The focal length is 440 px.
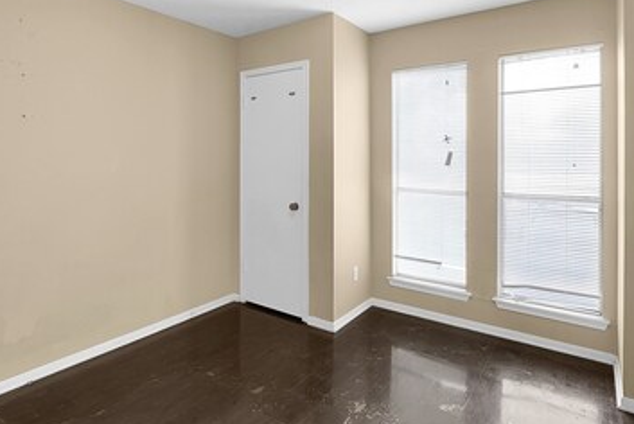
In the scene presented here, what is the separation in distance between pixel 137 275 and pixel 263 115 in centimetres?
172

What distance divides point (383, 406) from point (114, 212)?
2.12 metres

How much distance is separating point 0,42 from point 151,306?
214 centimetres

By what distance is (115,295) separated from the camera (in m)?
3.07

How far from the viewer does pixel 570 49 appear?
3227mm

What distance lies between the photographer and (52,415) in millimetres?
2317

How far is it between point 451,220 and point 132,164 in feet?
8.55

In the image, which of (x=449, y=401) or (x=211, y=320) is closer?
(x=449, y=401)

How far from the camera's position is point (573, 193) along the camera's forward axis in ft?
11.1

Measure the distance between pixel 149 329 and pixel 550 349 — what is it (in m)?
2.91

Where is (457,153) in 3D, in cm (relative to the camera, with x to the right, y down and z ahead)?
(109, -51, 374)

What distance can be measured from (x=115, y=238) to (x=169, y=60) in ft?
4.83

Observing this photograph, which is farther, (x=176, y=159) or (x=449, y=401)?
(x=176, y=159)

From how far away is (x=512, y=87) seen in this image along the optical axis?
11.4 feet

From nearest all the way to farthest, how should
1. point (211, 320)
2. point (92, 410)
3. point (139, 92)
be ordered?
point (92, 410)
point (139, 92)
point (211, 320)

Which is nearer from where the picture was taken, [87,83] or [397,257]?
[87,83]

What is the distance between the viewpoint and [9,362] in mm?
2457

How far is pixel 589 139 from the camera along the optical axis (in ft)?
10.7

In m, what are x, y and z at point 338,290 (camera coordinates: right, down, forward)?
(0.13, 0.60, 3.70)

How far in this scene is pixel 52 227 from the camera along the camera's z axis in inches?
102

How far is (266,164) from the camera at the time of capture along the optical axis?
387cm

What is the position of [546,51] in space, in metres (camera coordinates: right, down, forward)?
(1.59, -1.17, 3.28)

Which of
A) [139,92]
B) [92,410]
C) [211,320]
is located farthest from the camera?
[211,320]
